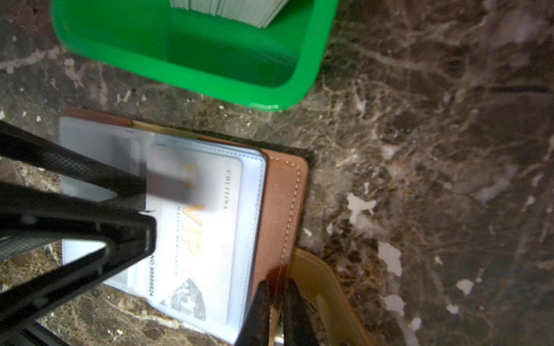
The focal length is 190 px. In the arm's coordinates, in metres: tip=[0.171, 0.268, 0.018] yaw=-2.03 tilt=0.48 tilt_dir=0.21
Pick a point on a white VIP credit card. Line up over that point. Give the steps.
White VIP credit card: pixel (210, 239)
Going straight down, the gripper lands at: (277, 281)
Gap right in the picture: about -0.031 m
Gap up in the picture: about 0.022 m
Picture right, in the arm's axes = (cos(yaw), sin(yaw)) = (cos(-2.03), sin(-2.03)) = (-0.443, -0.896)
Picture up, in the arm's axes = (-sin(yaw), cos(yaw)) = (0.896, -0.443)
Move = gap right * picture right + gap up * picture up = -0.031 * (-0.443, -0.896) + 0.022 * (0.896, -0.443) = (0.033, 0.018) m
Goal = tip + move = (0.171, 0.268) + (0.033, 0.018) = (0.204, 0.286) m
Distance to move = sqrt(0.033^2 + 0.018^2) = 0.038 m
Lined up to begin with (within 0.02 m)? 0.038 >= 0.02, so no
